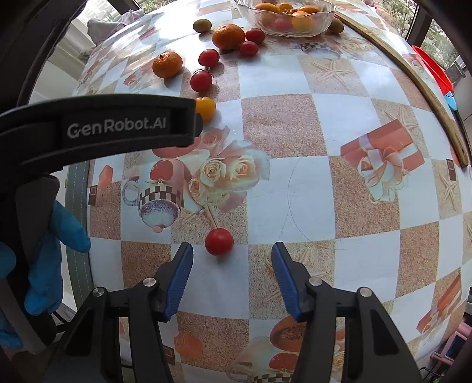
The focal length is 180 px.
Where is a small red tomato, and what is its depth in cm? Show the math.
Position in the image: (219, 241)
Endpoints: (208, 252), (229, 232)
Span in pixels = √((229 − 208)² + (252 − 232)²) = 29 px
Real span ≈ 2.0 cm
Depth = focal length × real span ÷ span in pixels = 180 × 2.0 ÷ 29 = 12.4 cm
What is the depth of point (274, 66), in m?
0.144
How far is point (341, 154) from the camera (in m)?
0.120
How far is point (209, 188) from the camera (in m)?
0.141
